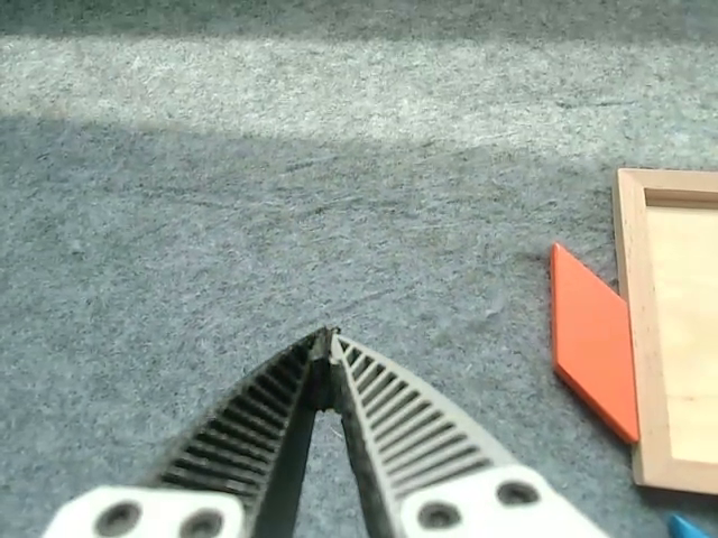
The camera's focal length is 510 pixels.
What's the range from the camera to the orange parallelogram @ (589, 337)?
A. 29 cm B. 18 cm
Answer: B. 18 cm
What's the distance to the spot at pixel (594, 226) from the camera position?
A. 21 cm B. 32 cm
Answer: A. 21 cm
Which is the more faraway one, the spot at pixel (278, 428) or the spot at pixel (513, 346)?
A. the spot at pixel (513, 346) B. the spot at pixel (278, 428)
Answer: A. the spot at pixel (513, 346)
I'd like the distance from the camera to the spot at pixel (220, 344).
A. 20 cm B. 33 cm C. 12 cm D. 53 cm
Answer: A. 20 cm
Is it more than 37 cm from the camera to the spot at pixel (108, 291)?
A. Yes B. No
Answer: B. No
